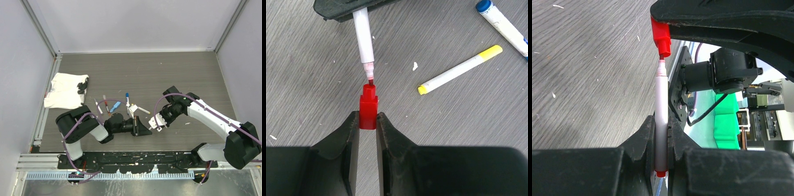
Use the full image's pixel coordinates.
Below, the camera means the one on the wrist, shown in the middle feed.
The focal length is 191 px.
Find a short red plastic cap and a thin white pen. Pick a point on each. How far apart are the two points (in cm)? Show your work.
Short red plastic cap: pixel (368, 104), depth ≈ 13.4 cm
Thin white pen: pixel (363, 33), depth ≈ 12.0 cm
Difference across the image ≈ 4.6 cm
Depth difference = 13.4 − 12.0 = 1.4 cm
Distance = √(difference across the image² + depth difference²) = √(4.6² + 1.4²) = 4.8 cm
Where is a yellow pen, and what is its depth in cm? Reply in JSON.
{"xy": [459, 69], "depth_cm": 24.1}
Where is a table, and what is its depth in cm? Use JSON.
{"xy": [273, 72], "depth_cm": 19.1}
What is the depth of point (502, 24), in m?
0.227
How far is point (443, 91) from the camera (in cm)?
25.6
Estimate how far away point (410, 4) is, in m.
0.203
